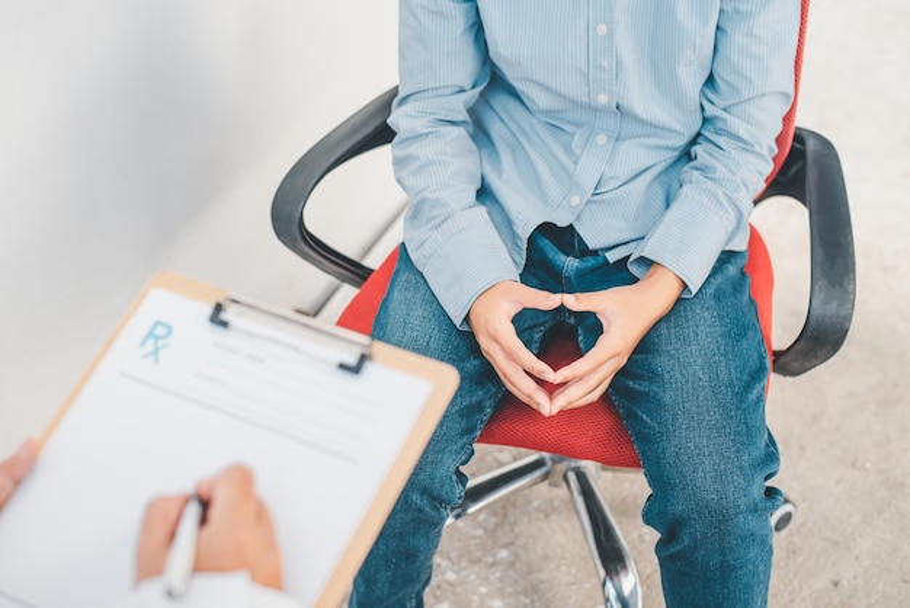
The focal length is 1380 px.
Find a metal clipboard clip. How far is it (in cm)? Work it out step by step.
Position in the image: (294, 332)
Edge pixels: (214, 307), (368, 355)
Span in the image = sqrt((368 - 214)^2 + (355 - 307)^2) = 161 px
Actual span: about 12.5 cm
Distance from the camera = focal length * actual span / span in the image = 1380 * 12.5 / 161 = 107.1 cm
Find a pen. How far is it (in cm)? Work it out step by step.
Position in the image: (183, 549)
Edge pixels: (172, 597), (195, 495)
Span in the image = sqrt((195 - 172)^2 + (597 - 495)^2) = 105 px
Actual span: about 7.3 cm
Distance from the camera = focal length * actual span / span in the image = 1380 * 7.3 / 105 = 95.9 cm
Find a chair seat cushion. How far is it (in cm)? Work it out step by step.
Position in the image: (574, 424)
Edge pixels: (342, 325), (769, 351)
Span in the image = sqrt((769 - 342)^2 + (351 - 325)^2) = 428 px
Actual span: about 44.4 cm
Distance from the camera = focal length * actual span / span in the image = 1380 * 44.4 / 428 = 143.2 cm
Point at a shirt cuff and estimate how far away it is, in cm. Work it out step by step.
Position in the image: (691, 239)
Edge pixels: (635, 275), (736, 211)
Span in the image = sqrt((736 - 635)^2 + (275 - 211)^2) = 120 px
Actual span: about 12.3 cm
Distance from the camera = focal length * actual span / span in the image = 1380 * 12.3 / 120 = 141.4 cm
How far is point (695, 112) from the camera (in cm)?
147.7
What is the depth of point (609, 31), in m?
1.42
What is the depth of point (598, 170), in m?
1.48
